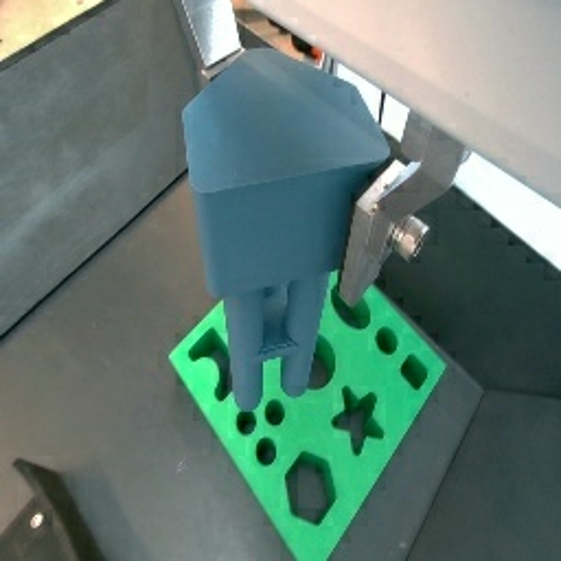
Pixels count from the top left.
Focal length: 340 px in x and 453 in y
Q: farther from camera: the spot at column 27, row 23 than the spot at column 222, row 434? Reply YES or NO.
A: YES
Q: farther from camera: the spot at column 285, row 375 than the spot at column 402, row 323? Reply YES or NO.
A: NO
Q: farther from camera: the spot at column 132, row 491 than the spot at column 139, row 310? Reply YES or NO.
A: NO
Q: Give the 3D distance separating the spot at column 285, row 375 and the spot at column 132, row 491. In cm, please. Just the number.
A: 28.1
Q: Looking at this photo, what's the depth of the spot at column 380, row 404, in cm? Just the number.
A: 37.9
